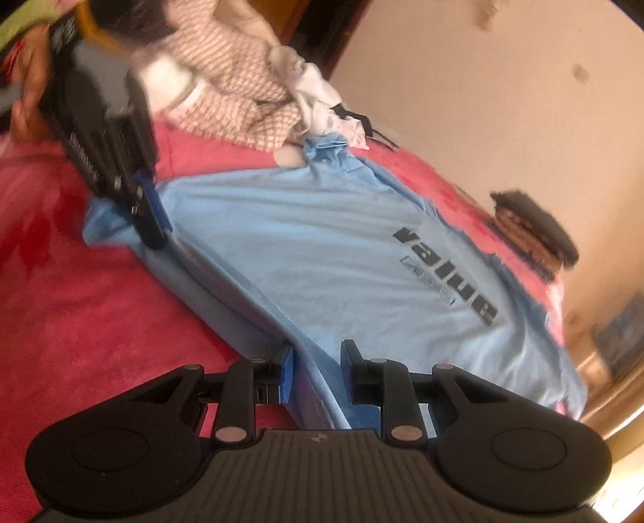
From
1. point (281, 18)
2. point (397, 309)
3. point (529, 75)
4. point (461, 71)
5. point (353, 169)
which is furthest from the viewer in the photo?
point (281, 18)

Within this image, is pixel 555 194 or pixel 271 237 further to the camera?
pixel 555 194

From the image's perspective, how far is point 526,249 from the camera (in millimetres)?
609

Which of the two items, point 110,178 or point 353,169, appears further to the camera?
point 353,169

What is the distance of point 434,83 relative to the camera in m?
1.400

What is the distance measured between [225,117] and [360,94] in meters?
1.731

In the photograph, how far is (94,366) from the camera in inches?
5.10

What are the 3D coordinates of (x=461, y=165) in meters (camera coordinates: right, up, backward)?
(0.788, 0.613, -1.464)

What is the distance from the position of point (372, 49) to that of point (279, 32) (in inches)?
41.58

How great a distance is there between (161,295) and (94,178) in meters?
0.090

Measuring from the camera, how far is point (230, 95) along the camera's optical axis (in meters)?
0.375

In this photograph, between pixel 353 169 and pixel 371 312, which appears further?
pixel 353 169

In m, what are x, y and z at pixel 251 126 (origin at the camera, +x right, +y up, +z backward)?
(-0.101, 0.223, -0.404)

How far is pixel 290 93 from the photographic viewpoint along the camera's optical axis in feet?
1.320

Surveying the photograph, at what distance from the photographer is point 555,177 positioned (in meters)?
1.124

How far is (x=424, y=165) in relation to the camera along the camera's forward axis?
85.0 cm

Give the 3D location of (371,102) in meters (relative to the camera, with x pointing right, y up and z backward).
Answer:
(0.337, 1.120, -1.704)

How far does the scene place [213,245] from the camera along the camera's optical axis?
234 millimetres

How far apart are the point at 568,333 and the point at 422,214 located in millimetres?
1494

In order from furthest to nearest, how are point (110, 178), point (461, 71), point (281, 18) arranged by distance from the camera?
point (281, 18), point (461, 71), point (110, 178)

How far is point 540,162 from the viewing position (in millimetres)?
1160

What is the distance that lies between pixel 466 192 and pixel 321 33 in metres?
1.824

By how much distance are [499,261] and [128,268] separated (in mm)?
507
